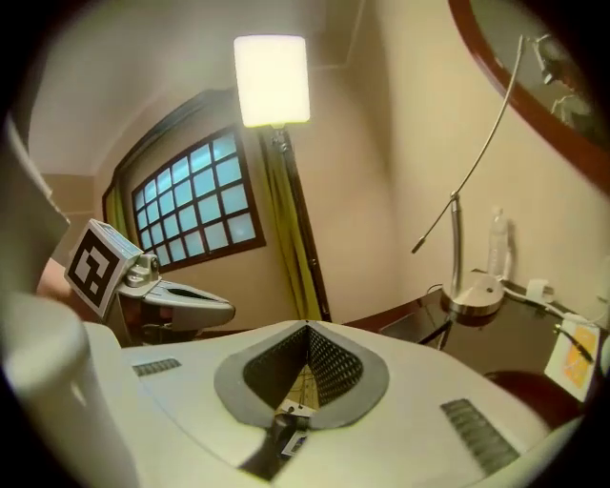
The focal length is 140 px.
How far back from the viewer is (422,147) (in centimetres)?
46.6

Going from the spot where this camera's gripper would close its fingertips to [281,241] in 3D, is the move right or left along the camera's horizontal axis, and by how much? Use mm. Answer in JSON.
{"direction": "left", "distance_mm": 161}

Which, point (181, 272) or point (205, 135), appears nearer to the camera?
point (205, 135)

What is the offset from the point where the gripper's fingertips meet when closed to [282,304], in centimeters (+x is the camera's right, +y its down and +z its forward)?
(-20.0, 47.9, 113.1)

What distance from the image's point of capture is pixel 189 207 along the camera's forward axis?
1.153m

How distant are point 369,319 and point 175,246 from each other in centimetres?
177.7

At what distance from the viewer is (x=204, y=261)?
1203 millimetres

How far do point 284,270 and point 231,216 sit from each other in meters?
0.659

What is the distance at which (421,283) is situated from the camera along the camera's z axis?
0.707m

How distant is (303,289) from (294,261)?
21.4cm

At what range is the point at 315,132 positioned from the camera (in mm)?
785

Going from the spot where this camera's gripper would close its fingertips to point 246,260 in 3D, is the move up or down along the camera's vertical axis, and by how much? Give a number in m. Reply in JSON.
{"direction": "down", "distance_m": 0.077}

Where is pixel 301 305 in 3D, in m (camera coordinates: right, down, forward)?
(-0.030, 0.449, 1.031)

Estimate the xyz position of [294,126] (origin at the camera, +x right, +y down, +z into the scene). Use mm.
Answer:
(-69, -772, 774)

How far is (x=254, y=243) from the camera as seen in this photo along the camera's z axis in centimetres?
116.3

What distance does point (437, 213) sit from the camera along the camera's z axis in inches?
20.19

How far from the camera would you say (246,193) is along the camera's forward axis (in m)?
1.106

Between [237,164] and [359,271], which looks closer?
[359,271]

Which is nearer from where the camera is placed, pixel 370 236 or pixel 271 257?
pixel 370 236

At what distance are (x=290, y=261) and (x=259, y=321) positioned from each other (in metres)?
0.765

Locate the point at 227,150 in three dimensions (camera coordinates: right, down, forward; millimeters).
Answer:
(-696, -850, 1051)

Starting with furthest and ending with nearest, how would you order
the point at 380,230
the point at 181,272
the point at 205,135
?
the point at 181,272
the point at 205,135
the point at 380,230

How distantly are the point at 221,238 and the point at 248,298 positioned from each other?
600 millimetres

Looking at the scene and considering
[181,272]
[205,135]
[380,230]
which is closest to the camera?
[380,230]

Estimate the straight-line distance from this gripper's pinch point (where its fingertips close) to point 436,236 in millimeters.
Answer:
773

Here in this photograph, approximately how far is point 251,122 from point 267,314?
1.404 metres

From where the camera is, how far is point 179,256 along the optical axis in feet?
4.032
